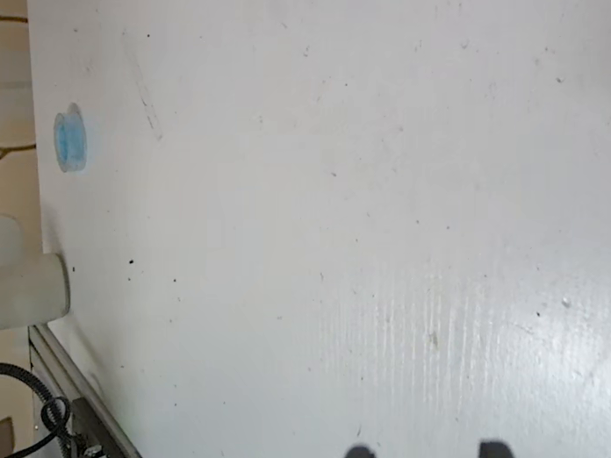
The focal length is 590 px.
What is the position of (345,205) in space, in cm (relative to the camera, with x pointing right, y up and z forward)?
(2.0, 1.0, 26.0)

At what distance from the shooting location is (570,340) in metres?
0.176

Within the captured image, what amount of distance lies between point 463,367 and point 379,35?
0.122 m

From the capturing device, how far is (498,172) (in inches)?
7.37

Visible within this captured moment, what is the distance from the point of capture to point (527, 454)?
199mm

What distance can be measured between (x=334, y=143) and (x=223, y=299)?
5.93 inches

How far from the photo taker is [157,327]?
1.564 ft

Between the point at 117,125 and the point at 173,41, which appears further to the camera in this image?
the point at 117,125

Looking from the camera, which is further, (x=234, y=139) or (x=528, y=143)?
(x=234, y=139)

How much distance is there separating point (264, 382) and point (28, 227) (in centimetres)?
56.8

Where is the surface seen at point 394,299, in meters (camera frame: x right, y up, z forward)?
(0.038, -0.026, 0.243)

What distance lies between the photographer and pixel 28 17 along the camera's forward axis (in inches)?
26.68

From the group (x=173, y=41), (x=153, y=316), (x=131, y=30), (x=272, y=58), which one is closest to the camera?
(x=272, y=58)

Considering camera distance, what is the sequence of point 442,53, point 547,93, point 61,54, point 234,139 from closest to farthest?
point 547,93 < point 442,53 < point 234,139 < point 61,54

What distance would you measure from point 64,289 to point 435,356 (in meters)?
0.533

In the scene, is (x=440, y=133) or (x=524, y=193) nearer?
(x=524, y=193)

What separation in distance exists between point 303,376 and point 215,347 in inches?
3.90

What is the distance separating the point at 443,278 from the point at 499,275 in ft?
0.089

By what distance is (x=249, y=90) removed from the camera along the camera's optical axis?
1.026 ft

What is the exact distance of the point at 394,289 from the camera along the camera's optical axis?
242 mm

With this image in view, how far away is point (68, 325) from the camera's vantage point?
2.298 ft

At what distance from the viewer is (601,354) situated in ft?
0.549

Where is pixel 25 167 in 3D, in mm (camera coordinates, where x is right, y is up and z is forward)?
(-327, 77, 794)
